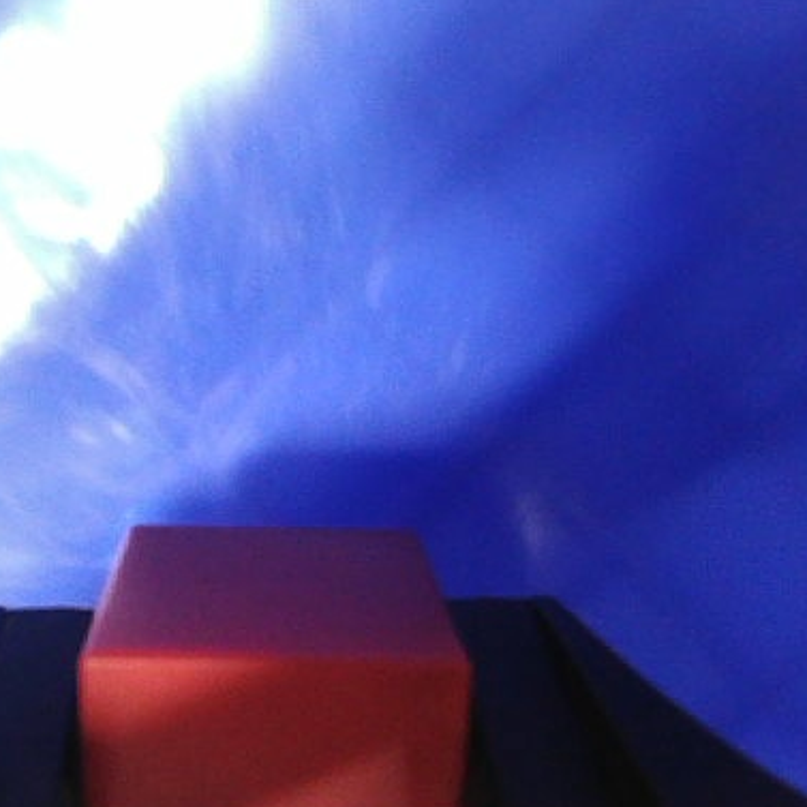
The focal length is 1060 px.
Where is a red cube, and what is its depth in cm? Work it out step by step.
Pixel: (275, 679)
Endpoints: (82, 732), (465, 732)
Size in pixels = 465 - 82 = 383 px
Physical size ≈ 3.3 cm
Distance = focal length × physical size / size in pixels = 1060 × 3.3 / 383 = 9.1 cm
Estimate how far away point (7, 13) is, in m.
0.130
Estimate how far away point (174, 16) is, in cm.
12.9
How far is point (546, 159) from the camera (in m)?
0.134
